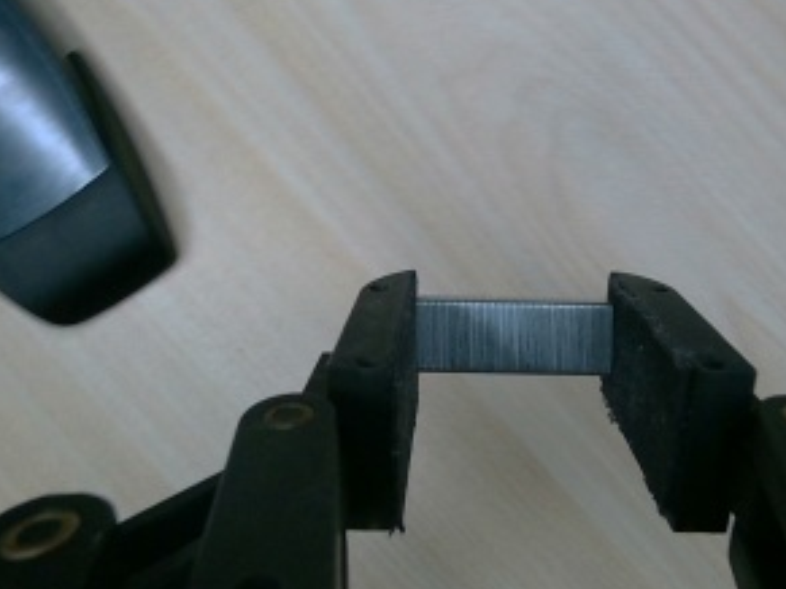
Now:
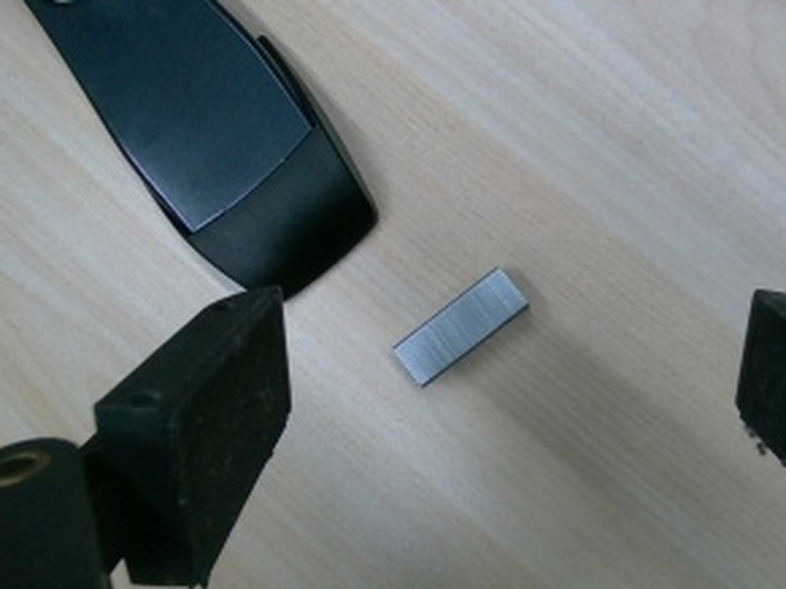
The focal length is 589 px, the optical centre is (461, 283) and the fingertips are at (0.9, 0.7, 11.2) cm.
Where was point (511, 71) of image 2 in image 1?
[325, 131]
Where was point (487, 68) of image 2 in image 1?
[303, 125]
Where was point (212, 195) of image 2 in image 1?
out of view
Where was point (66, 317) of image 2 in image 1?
out of view
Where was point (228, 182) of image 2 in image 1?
[15, 206]
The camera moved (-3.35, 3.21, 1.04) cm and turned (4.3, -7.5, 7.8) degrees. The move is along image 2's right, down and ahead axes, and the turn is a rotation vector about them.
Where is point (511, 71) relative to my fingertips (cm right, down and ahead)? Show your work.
Same point in image 1: (325, 131)
Lens distortion: small
Without the rotation = (325, 131) rotated by (-4.3, 7.5, -7.8) degrees = (390, 194)
Shift in y = 194 − 71 = 123 px
Pixels from centre = 194 − 283 = -89 px
Depth = (focal length × move down − pixels from centre × move ahead) ÷ shift = (589 × 3.21 − (-89) × 1.04) ÷ 123 = (1890.69 − (-92.56)) ÷ 123 = 1983.25 ÷ 123 = 16.1 cm
Right of the camera = (x − centre x) × depth ÷ focal length = (511 − 461) × 16.1 ÷ 589 = 1.4 cm
Down from the camera = (y − centre y) × depth ÷ focal length = (71 − 283) × 16.1 ÷ 589 = -5.8 cm
Offset = (right, down, depth) − fingertips = (1.4, -5.8, 16.1) − (0.9, 0.7, 11.2) = (0.5, -6.5, 4.9) cm
Between the fingers? no
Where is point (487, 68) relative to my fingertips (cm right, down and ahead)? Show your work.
Same point in image 1: (303, 125)
Lens distortion: small
Without the rotation = (303, 125) rotated by (-4.3, 7.5, -7.8) degrees = (369, 192)
Shift in y = 192 − 68 = 124 px
Pixels from centre = 192 − 283 = -91 px
Depth = (focal length × move down − pixels from centre × move ahead) ÷ shift = (589 × 3.21 − (-91) × 1.04) ÷ 124 = (1890.69 − (-94.64)) ÷ 124 = 1985.33 ÷ 124 = 16.0 cm
Right of the camera = (x − centre x) × depth ÷ focal length = (487 − 461) × 16.0 ÷ 589 = 0.7 cm
Down from the camera = (y − centre y) × depth ÷ focal length = (68 − 283) × 16.0 ÷ 589 = -5.8 cm
Offset = (right, down, depth) − fingertips = (0.7, -5.8, 16.0) − (0.9, 0.7, 11.2) = (-0.2, -6.5, 4.8) cm
Between the fingers? no
